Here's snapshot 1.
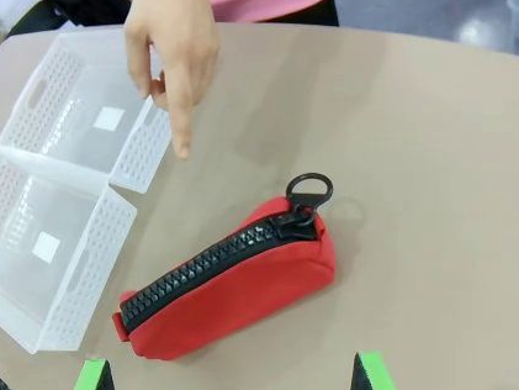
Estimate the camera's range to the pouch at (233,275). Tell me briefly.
That's 361 mm.
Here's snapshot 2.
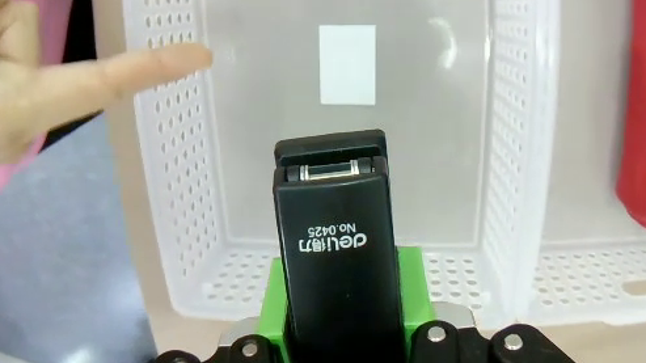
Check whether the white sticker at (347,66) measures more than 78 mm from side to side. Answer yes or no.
no
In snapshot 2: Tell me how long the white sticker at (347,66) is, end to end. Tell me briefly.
close to 50 mm
